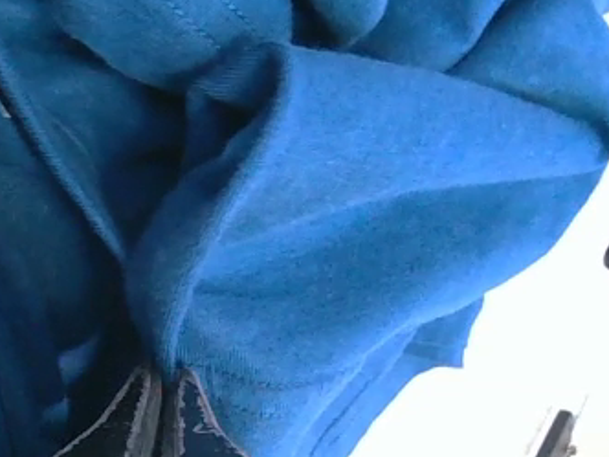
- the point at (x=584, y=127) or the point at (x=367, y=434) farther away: point at (x=367, y=434)
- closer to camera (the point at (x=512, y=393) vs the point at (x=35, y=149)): point at (x=35, y=149)
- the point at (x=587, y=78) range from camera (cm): 18
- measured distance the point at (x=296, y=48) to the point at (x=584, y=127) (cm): 9
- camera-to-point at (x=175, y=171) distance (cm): 15
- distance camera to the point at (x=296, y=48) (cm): 12
